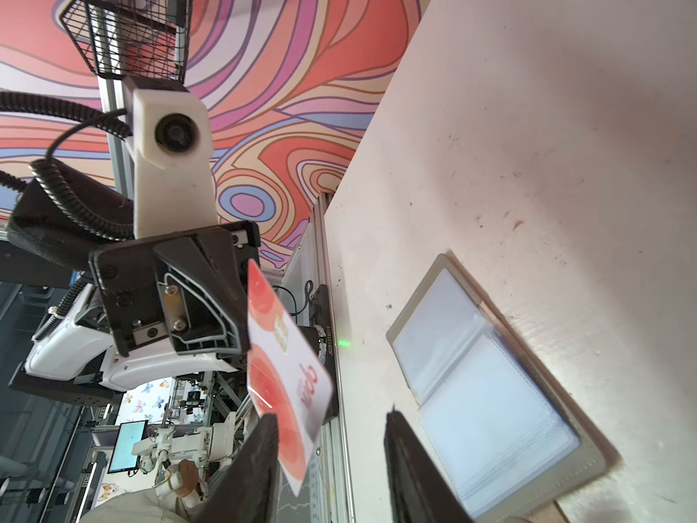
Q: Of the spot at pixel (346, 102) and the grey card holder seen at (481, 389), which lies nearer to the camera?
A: Going with the grey card holder seen at (481, 389).
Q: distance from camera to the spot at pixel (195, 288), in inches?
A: Its depth is about 5.7 inches.
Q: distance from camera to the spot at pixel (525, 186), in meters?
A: Close to 0.207 meters.
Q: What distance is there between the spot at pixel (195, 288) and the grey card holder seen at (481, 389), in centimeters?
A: Roughly 18.9 centimeters in a straight line.
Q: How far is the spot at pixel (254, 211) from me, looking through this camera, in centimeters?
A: It's about 64.9 centimeters away.
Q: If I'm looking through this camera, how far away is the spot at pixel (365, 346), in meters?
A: Its depth is about 0.363 meters.
